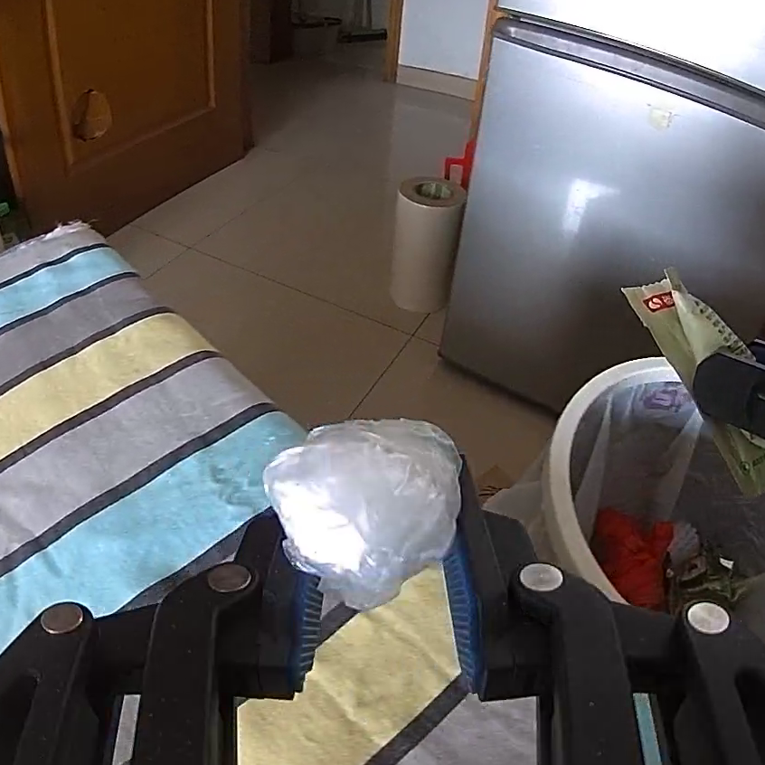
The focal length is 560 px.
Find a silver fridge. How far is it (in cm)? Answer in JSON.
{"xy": [666, 147], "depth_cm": 60.1}
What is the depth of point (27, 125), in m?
0.954
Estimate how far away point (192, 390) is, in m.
0.271
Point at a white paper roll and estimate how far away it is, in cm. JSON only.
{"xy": [427, 247], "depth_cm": 104.5}
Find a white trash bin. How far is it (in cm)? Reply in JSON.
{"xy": [562, 482], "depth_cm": 29.3}
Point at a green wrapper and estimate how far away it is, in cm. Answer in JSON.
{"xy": [698, 328], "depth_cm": 14.9}
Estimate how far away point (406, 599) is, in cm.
19.7
